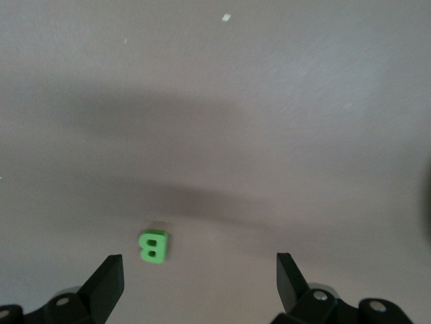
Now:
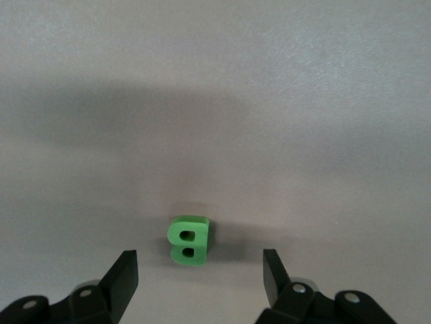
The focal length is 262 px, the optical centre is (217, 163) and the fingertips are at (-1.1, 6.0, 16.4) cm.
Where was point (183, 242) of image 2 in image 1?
[149, 247]
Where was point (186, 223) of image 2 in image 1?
[151, 235]
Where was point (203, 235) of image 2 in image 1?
[163, 243]
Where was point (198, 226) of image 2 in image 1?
[159, 237]
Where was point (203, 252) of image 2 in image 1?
[162, 254]
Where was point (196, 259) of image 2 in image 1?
[158, 258]
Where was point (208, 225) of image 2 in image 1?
[167, 236]
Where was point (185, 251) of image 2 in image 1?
[150, 253]
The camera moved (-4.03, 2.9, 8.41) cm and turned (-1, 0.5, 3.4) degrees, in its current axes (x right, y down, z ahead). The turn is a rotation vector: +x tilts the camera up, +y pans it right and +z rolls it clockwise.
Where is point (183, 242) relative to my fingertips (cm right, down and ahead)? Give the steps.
Match in image 1: (149, 247)
Lens distortion: small
Corrected for the turn = (149, 247) rotated by (1, -0.5, -3.4) degrees = (152, 246)
Parallax in x = 152 - 183 = -31 px
Pixels from centre = 152 - 217 = -65 px
Depth = (focal length × move right - pixels from centre × move ahead) / parallax = (262 × (-4.03) - (-65) × 8.41) / (-31) = (-1055.86 - (-546.65)) / (-31) = -509.21 / (-31) = 16.4 cm
Right of the camera = (x - centre x) × depth / focal length = (183 - 217) × 16.4 / 262 = -2.1 cm
Down from the camera = (y - centre y) × depth / focal length = (242 - 163) × 16.4 / 262 = 4.9 cm
From the fingertips = (right, down, depth) - fingertips = (-2.1, 4.9, 16.4) - (-1.1, 6.0, 16.4) = (-1.0, -1.1, 0.0) cm
Between the fingers? yes
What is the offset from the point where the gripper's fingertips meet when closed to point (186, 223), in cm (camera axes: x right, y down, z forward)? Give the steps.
Match in image 1: (151, 235)
Lens distortion: small
Corrected for the turn = (151, 235) rotated by (1, -0.5, -3.4) degrees = (153, 234)
Parallax in x = 153 - 186 = -33 px
Pixels from centre = 153 - 217 = -64 px
Depth = (focal length × move right - pixels from centre × move ahead) / parallax = (262 × (-4.03) - (-64) × 8.41) / (-33) = (-1055.86 - (-538.24)) / (-33) = -517.62 / (-33) = 15.7 cm
Right of the camera = (x - centre x) × depth / focal length = (186 - 217) × 15.7 / 262 = -1.9 cm
Down from the camera = (y - centre y) × depth / focal length = (223 - 163) × 15.7 / 262 = 3.6 cm
From the fingertips = (right, down, depth) - fingertips = (-1.9, 3.6, 15.7) - (-1.1, 6.0, 16.4) = (-0.8, -2.4, -0.7) cm
Between the fingers? no
